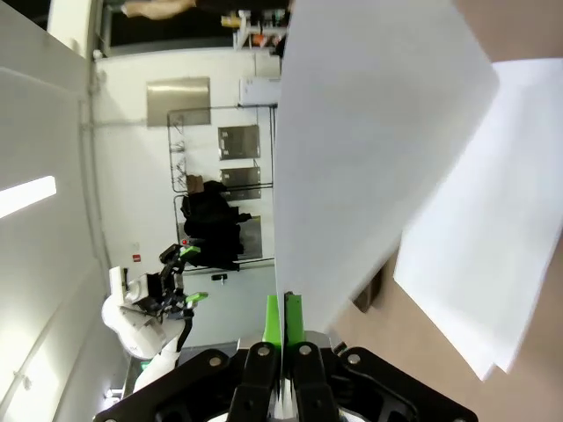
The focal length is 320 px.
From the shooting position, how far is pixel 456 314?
0.33m

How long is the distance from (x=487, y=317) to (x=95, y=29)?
487.3cm

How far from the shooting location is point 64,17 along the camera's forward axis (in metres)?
2.79

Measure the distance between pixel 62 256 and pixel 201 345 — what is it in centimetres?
271.9

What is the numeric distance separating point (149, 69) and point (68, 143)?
1471mm

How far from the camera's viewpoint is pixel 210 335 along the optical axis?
4.69 m

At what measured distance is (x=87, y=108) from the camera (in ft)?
11.06

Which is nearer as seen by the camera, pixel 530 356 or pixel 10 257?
pixel 530 356

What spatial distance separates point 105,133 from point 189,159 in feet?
4.08

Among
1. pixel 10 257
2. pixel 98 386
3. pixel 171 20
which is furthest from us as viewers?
pixel 171 20

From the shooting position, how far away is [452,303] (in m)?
0.33

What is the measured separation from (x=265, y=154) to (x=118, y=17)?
2966mm

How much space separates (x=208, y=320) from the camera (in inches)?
182.05

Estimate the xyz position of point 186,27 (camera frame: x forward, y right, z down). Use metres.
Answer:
(3.612, -1.323, -2.621)

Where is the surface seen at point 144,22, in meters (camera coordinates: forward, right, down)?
(3.463, -1.906, -2.725)

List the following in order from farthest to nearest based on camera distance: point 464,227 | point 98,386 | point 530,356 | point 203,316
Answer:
point 203,316 > point 98,386 > point 464,227 > point 530,356

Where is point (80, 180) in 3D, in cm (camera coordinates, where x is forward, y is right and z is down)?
(331.1, -248.1, -49.1)

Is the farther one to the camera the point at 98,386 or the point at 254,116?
the point at 254,116

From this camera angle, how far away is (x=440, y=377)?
13.79 inches

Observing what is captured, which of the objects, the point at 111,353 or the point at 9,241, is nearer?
the point at 9,241

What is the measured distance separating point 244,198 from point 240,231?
1.638ft

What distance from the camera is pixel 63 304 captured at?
262.4 cm

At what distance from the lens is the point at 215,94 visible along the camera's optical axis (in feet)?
12.84
